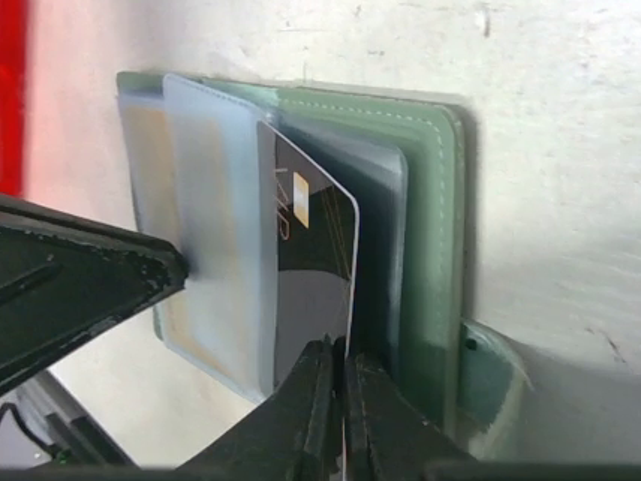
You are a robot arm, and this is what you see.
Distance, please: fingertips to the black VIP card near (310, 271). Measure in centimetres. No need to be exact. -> approximately 2cm
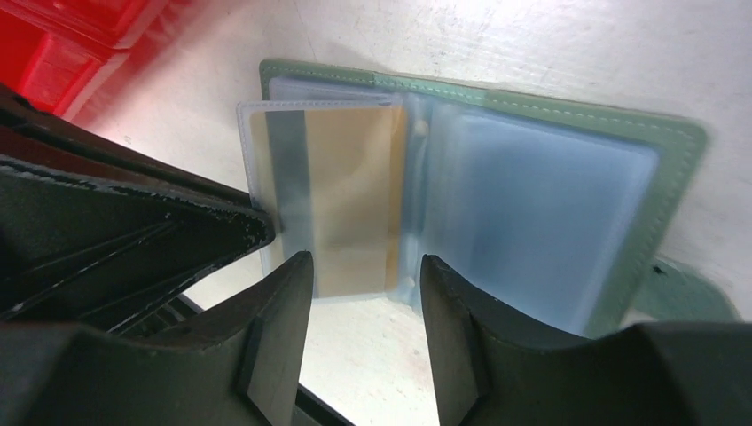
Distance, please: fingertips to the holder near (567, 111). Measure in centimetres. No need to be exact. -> approximately 9cm
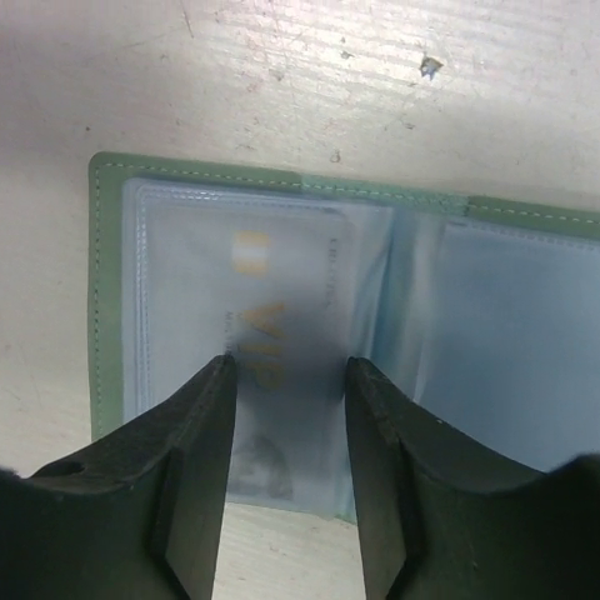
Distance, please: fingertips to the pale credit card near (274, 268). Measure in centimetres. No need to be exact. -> approximately 3cm
